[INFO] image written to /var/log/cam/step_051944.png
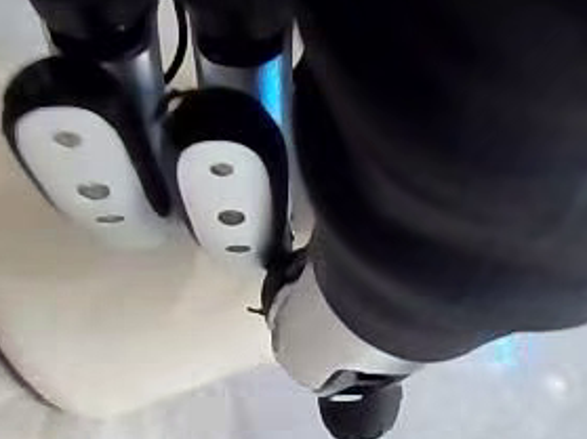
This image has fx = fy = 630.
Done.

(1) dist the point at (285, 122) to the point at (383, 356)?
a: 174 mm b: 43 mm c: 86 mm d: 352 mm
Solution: b
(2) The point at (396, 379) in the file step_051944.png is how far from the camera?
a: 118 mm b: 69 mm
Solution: a
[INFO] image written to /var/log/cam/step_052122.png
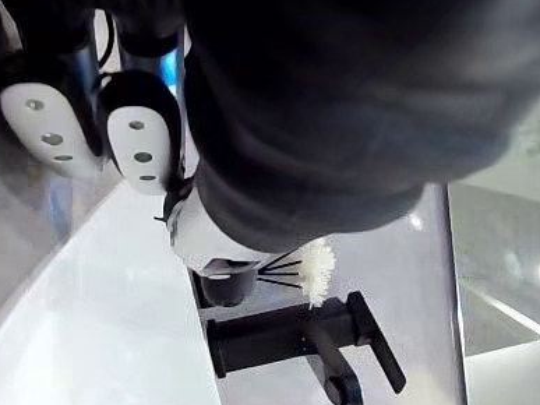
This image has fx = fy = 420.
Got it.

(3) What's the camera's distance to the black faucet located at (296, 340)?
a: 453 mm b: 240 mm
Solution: a
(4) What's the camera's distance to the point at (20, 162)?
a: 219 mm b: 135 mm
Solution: b
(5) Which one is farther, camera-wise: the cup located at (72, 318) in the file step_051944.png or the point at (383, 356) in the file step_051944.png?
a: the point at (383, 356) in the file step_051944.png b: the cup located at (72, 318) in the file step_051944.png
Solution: b
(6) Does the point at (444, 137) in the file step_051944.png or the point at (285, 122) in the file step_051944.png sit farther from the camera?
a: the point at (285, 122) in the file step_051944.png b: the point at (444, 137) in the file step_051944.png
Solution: a
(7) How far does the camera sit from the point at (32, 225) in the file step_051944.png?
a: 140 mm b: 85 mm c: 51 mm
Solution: a
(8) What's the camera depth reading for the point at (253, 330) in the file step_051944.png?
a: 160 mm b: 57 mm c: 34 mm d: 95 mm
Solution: a
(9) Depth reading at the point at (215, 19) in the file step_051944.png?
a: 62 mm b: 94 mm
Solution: b
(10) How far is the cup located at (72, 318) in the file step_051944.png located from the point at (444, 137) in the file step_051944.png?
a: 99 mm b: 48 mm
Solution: a
